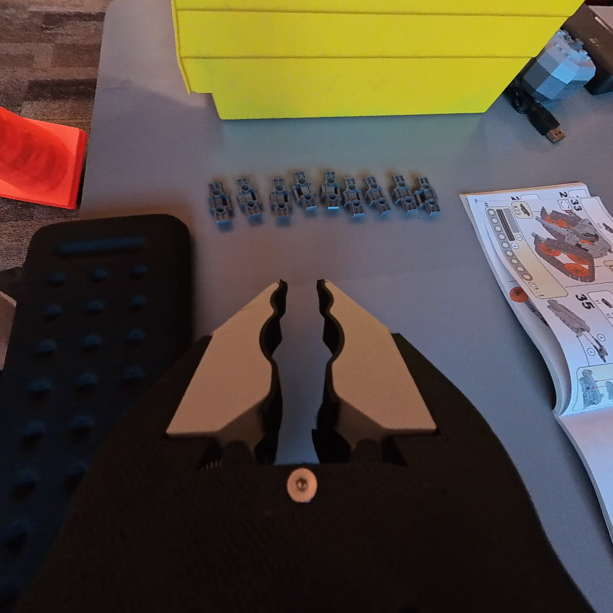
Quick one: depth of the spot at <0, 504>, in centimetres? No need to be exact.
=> 12 cm.
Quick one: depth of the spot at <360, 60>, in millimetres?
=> 199 mm.
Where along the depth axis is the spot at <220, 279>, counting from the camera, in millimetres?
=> 188 mm.
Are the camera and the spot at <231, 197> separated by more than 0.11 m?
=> Yep.
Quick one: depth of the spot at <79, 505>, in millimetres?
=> 51 mm.
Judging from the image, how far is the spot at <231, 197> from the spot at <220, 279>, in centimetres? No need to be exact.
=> 7 cm.
